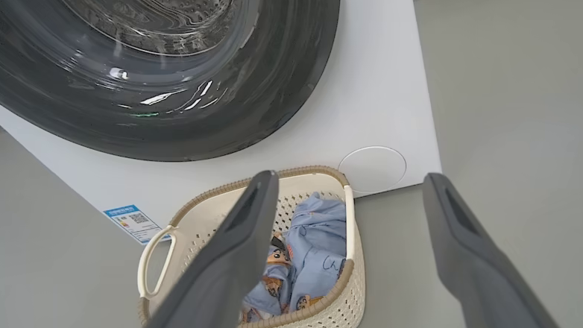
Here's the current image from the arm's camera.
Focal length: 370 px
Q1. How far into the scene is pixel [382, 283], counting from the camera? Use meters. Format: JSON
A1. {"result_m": 0.521}

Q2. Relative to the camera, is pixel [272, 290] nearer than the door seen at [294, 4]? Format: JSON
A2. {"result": false}

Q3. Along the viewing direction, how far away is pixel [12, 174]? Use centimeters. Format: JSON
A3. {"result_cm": 126.5}

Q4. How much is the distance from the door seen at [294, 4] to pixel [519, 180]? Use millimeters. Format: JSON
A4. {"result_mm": 430}

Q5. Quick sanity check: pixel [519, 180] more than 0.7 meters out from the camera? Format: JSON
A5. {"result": false}

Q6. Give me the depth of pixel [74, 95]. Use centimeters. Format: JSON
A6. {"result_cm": 47.8}

